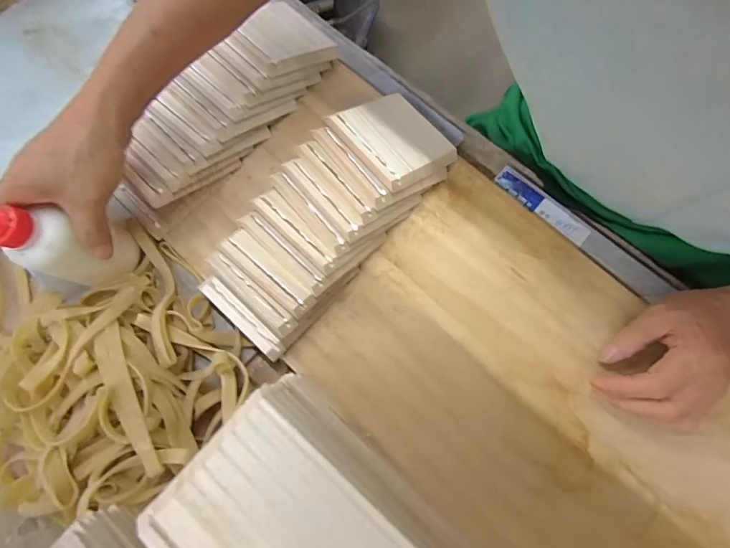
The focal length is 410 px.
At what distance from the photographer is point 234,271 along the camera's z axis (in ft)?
1.142

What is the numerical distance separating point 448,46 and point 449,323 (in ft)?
4.170

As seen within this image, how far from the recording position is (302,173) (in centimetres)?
36.2

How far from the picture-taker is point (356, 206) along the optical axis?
35.0 cm

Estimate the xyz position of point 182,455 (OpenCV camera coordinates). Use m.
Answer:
(-0.128, 0.127, 0.288)

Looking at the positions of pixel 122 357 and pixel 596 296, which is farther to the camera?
pixel 596 296

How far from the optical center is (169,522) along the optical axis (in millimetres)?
221

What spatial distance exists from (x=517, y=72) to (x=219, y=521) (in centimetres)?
33.8

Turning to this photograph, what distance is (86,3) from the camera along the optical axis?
0.457m

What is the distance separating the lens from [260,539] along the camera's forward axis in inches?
8.57

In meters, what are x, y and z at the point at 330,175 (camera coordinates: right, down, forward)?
(-0.031, -0.087, 0.362)

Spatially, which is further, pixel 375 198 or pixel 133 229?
pixel 133 229

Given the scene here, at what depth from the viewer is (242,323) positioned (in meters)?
0.362

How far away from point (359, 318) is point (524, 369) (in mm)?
150

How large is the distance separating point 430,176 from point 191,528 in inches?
12.64

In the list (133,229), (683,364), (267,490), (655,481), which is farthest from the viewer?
(133,229)

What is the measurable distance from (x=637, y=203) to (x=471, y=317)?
0.539ft

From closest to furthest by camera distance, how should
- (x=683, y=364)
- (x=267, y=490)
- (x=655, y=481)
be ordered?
(x=267, y=490) → (x=683, y=364) → (x=655, y=481)

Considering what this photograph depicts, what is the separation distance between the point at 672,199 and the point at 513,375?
17.9 cm

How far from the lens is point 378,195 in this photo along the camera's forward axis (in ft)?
1.151

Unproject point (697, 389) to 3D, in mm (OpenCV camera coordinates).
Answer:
(246, 86, 305)

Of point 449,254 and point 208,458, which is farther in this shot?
point 449,254

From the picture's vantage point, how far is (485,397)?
351 millimetres
